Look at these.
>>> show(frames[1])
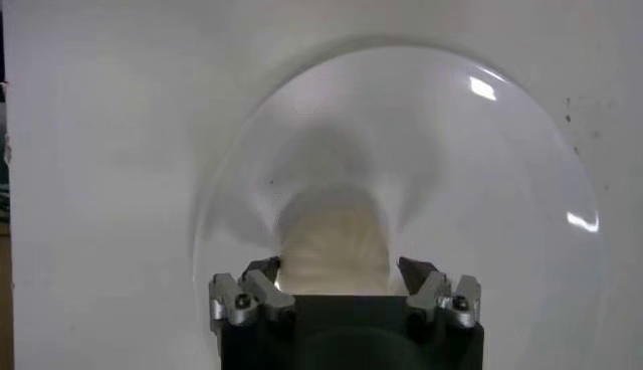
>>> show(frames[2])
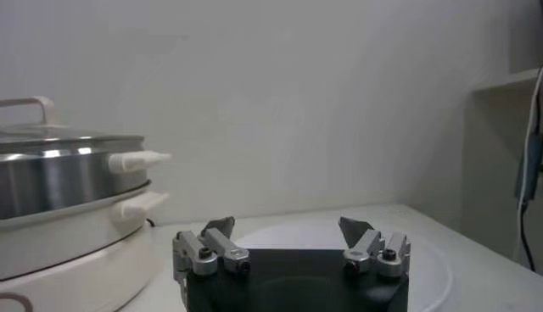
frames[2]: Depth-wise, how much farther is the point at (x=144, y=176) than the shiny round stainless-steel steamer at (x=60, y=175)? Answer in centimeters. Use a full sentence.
The difference in camera distance, the point at (x=144, y=176) minus the shiny round stainless-steel steamer at (x=60, y=175), is 12.1 cm.
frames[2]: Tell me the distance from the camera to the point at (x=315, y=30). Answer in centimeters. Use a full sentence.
The point at (x=315, y=30) lies at roughly 67.3 cm from the camera.
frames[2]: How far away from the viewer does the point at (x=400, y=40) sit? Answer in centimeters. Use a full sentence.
From the lens, the point at (x=400, y=40) is about 68.0 cm away.
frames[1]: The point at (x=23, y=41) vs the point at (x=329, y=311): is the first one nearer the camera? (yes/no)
No.
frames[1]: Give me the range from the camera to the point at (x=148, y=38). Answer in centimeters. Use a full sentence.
The camera sees the point at (x=148, y=38) at a depth of 24.2 cm.
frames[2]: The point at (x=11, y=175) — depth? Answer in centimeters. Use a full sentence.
The picture puts the point at (x=11, y=175) at a depth of 26.2 cm.
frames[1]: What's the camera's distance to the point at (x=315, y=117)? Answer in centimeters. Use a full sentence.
The point at (x=315, y=117) appears at a camera distance of 24.5 cm.
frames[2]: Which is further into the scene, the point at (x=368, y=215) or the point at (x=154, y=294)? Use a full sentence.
Out of the point at (x=368, y=215) and the point at (x=154, y=294), the one further from the camera is the point at (x=368, y=215).
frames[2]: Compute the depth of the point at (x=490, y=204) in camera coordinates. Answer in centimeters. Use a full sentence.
From the lens, the point at (x=490, y=204) is about 72.7 cm away.
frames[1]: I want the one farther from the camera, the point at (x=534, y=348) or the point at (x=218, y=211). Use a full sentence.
Of the point at (x=534, y=348) and the point at (x=218, y=211), the one with the larger depth is the point at (x=534, y=348).
